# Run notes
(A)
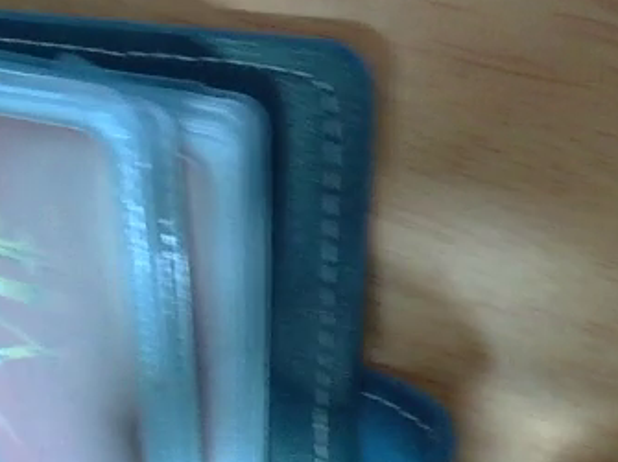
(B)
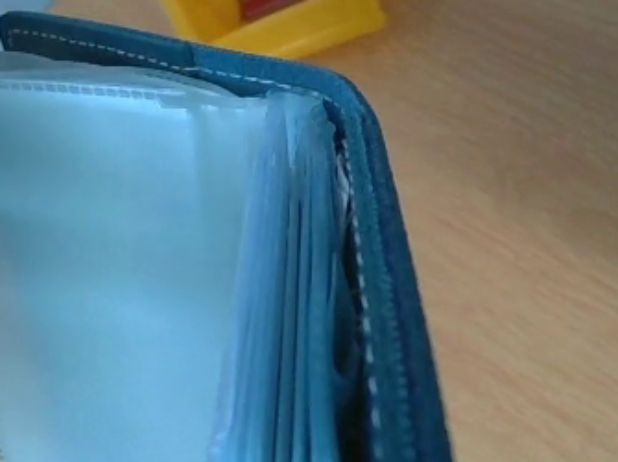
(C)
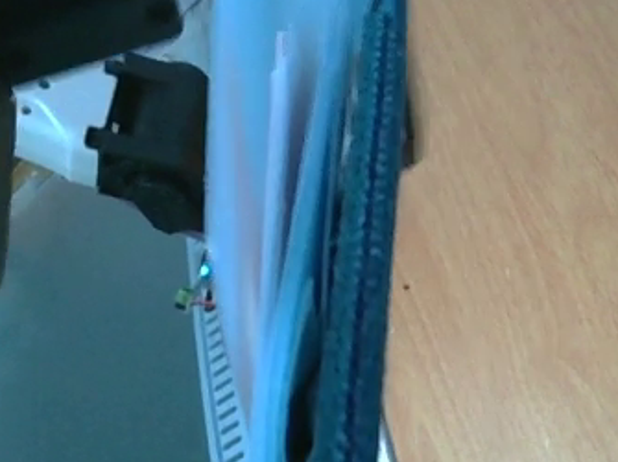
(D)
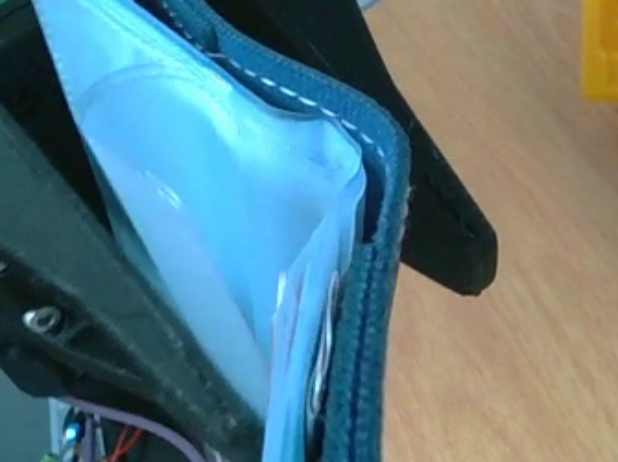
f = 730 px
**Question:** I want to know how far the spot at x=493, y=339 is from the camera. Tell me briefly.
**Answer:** The spot at x=493, y=339 is at a depth of 408 mm.

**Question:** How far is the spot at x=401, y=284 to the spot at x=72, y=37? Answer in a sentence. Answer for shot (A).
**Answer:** The segment joining the spot at x=401, y=284 and the spot at x=72, y=37 has a length of 47 mm.

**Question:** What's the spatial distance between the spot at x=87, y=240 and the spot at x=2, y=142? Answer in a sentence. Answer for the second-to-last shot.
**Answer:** As the crow flies, the spot at x=87, y=240 to the spot at x=2, y=142 is 549 mm.

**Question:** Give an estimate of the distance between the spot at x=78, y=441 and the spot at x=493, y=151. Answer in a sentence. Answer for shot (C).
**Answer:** The direct distance between the spot at x=78, y=441 and the spot at x=493, y=151 works out to 396 mm.

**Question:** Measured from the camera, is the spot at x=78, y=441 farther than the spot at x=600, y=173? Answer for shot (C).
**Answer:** yes

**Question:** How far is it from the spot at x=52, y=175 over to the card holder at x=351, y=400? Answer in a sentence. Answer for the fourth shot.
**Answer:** As the crow flies, the spot at x=52, y=175 to the card holder at x=351, y=400 is 70 mm.

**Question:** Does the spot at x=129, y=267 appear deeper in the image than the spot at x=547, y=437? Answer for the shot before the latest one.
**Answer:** yes

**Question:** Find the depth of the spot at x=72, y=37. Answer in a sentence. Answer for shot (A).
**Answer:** Looking through the camera, the spot at x=72, y=37 is about 85 mm away.

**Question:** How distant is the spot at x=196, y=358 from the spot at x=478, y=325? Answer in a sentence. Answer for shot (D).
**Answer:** The direct distance between the spot at x=478, y=325 and the spot at x=196, y=358 works out to 334 mm.

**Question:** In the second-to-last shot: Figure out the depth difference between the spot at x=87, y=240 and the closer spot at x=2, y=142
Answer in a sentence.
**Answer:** From the viewpoint, the spot at x=87, y=240 is farther than the spot at x=2, y=142 by approximately 529 mm.

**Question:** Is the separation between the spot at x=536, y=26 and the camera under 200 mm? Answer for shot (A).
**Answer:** yes

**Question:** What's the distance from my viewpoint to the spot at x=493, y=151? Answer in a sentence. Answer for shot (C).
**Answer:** The z-distance from the camera to the spot at x=493, y=151 is 427 mm.

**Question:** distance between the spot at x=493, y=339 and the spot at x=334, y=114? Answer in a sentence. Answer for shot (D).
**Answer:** The spot at x=493, y=339 and the spot at x=334, y=114 sit about 337 mm from each other.

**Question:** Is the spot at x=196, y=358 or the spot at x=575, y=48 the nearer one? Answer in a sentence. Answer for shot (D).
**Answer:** Between the spot at x=196, y=358 and the spot at x=575, y=48, the one more in the foreground is the spot at x=196, y=358.

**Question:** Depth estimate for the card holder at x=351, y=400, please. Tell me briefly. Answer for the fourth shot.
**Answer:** The depth of the card holder at x=351, y=400 is 67 mm.

